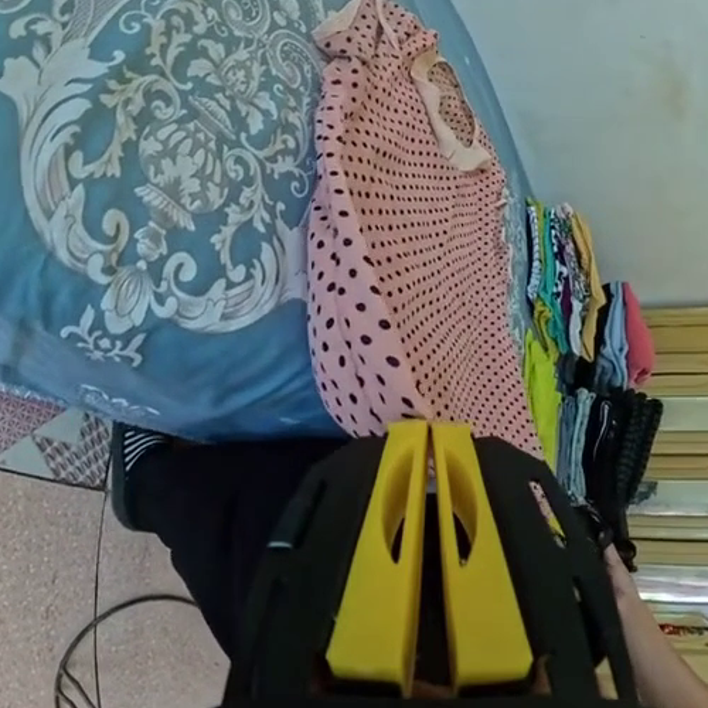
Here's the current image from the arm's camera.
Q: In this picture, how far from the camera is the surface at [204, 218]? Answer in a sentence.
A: I'd estimate 24 centimetres.
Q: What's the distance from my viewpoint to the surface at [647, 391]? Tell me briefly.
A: Somewhere near 138 centimetres.
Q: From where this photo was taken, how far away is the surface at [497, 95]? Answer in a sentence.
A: Its depth is about 92 centimetres.
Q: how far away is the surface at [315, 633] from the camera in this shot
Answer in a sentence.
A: It's about 6 centimetres away.
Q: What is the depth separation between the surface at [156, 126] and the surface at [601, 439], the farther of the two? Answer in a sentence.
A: The gap is 81 centimetres.
